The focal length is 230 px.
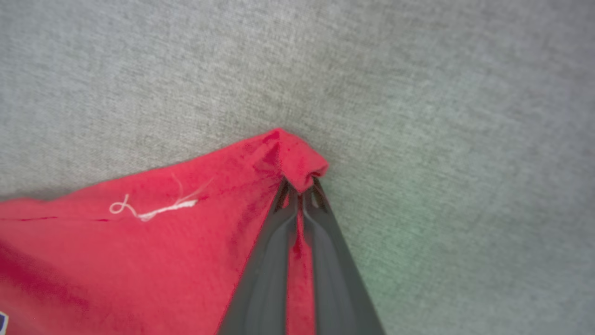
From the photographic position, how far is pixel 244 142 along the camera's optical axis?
0.284 ft

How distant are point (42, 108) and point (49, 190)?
0.040 metres

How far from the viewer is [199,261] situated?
0.103 meters

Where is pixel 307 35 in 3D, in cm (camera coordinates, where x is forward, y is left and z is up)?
(7.6, -0.4, 4.4)

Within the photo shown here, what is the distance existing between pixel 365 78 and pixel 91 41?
0.336 feet

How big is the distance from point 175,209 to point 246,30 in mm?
76

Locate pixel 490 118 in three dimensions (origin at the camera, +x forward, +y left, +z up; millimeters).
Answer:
(78, -69, 17)

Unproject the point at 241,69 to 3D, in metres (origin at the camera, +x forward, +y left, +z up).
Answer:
(0.080, 0.020, 0.034)

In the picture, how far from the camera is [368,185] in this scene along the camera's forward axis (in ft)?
0.291

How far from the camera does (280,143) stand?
0.274 ft

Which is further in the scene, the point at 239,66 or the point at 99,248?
the point at 99,248

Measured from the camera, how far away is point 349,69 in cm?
7.8

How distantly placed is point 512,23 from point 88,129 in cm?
16.2

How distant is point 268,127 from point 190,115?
30 mm

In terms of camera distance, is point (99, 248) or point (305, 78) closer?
point (305, 78)

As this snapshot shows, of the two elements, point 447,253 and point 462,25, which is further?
point 447,253

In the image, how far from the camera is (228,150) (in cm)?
8.8

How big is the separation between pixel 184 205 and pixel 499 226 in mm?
131

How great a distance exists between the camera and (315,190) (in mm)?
84

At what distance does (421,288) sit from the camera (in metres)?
0.102

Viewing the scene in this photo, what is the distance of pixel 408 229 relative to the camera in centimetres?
9.3
